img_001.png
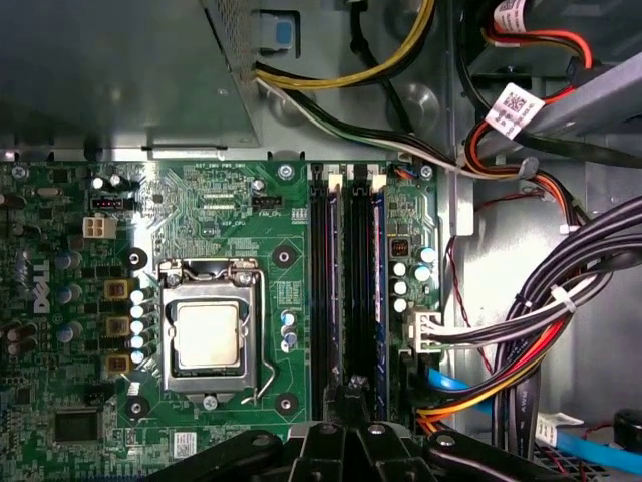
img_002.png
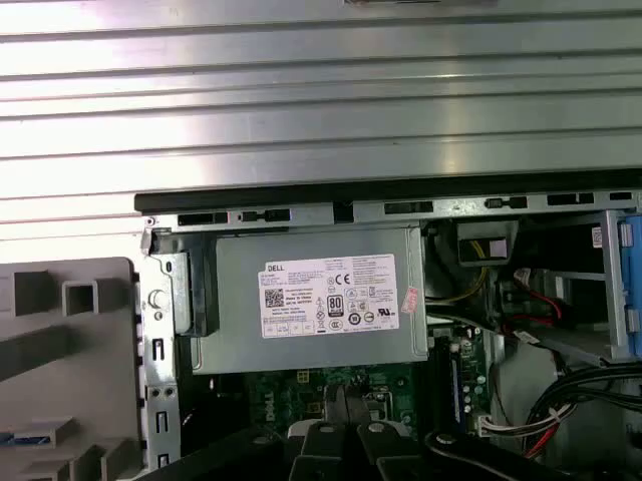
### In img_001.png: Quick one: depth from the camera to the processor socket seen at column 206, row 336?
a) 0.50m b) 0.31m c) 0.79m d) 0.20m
d

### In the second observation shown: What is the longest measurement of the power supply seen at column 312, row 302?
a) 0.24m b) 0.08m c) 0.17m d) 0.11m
d

